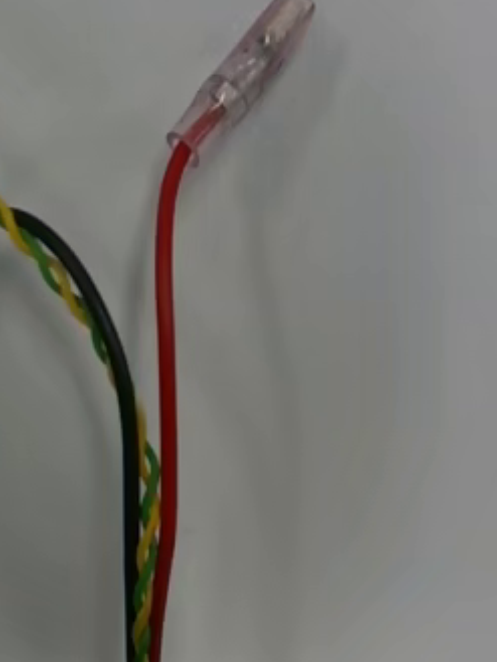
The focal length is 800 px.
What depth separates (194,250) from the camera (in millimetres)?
107

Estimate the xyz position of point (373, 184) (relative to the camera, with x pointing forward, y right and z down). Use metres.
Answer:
(0.108, 0.016, -0.019)

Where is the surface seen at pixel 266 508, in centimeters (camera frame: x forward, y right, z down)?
(11.3, 0.3, 2.5)

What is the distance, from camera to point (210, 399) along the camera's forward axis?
110 mm

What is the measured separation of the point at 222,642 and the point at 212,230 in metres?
0.061

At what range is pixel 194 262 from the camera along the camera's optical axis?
0.107 m

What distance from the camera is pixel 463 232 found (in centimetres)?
11.0

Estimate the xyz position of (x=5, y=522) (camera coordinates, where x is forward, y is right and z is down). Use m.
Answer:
(0.110, -0.035, 0.028)

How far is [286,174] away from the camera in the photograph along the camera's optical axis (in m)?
0.107

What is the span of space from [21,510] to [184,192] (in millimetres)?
50

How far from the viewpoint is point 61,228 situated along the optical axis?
0.344 feet

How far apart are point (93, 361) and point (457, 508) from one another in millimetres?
56

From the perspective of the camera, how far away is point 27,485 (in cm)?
11.0

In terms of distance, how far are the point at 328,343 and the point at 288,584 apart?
3.6 cm

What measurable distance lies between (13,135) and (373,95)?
0.151 ft

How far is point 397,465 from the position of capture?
0.114 meters

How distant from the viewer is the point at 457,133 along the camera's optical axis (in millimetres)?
108

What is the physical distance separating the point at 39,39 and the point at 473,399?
0.244 ft
